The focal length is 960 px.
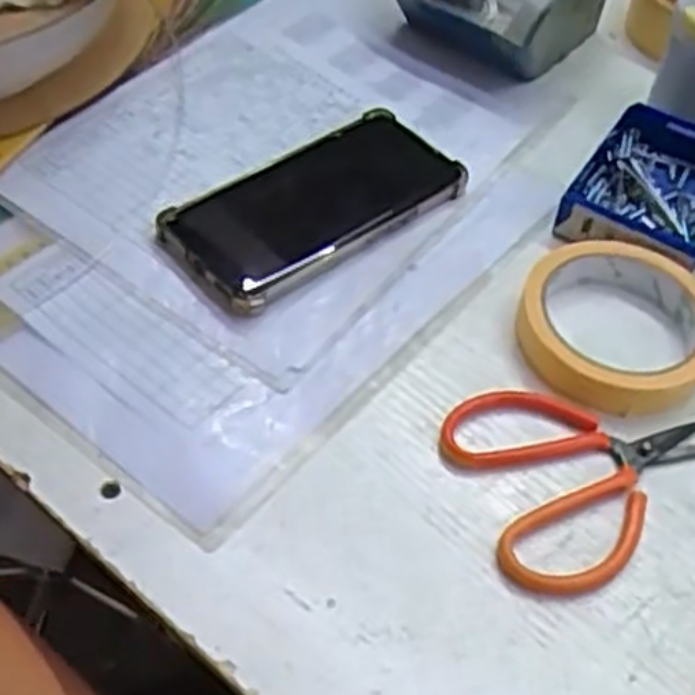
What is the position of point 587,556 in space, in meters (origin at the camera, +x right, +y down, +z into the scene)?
(0.101, 0.088, 0.407)

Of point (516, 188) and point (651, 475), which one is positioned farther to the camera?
point (516, 188)

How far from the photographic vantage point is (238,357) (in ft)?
1.537

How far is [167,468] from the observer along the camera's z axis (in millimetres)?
426

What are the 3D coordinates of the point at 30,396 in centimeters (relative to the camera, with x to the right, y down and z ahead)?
(-14.8, 2.3, 44.7)

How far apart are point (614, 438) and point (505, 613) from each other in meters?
0.103

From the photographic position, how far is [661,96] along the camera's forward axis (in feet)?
2.005

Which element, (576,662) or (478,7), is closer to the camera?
(576,662)

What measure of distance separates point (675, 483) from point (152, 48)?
0.435 metres

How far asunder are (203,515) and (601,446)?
183mm

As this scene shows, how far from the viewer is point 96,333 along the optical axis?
18.81 inches

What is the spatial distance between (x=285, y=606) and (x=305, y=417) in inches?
3.63

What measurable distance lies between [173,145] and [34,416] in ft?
0.665

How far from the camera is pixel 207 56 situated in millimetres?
627

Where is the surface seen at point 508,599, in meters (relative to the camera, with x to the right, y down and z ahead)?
(0.065, 0.103, 0.393)

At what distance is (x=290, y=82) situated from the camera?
626 millimetres

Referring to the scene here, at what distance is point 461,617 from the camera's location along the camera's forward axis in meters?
0.387

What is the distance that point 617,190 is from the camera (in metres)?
0.552

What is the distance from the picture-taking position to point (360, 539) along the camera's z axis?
408 mm

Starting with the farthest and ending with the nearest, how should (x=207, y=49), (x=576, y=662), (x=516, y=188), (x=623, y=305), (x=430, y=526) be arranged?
(x=207, y=49) → (x=516, y=188) → (x=623, y=305) → (x=430, y=526) → (x=576, y=662)

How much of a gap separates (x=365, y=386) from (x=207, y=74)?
267 mm

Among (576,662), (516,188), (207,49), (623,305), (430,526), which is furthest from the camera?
(207,49)

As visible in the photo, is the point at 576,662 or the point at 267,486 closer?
the point at 576,662
